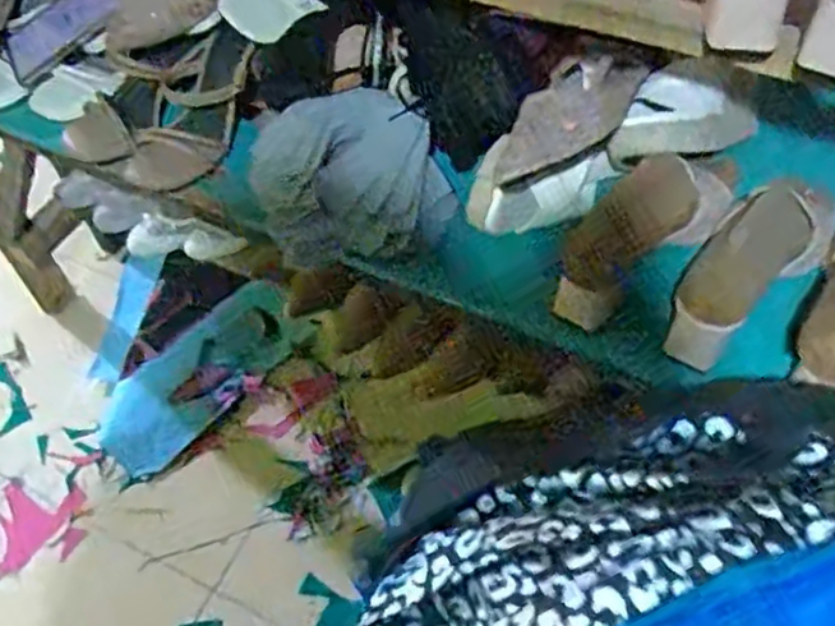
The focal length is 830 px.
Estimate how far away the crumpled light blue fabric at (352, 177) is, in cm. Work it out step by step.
Endpoints: (249, 184), (450, 184)
Real size ≈ 19.8 cm
Apparent size = 450 − 249 = 201 px
Depth = focal length × real size ÷ apparent size = 830 × 19.8 ÷ 201 = 81.8 cm
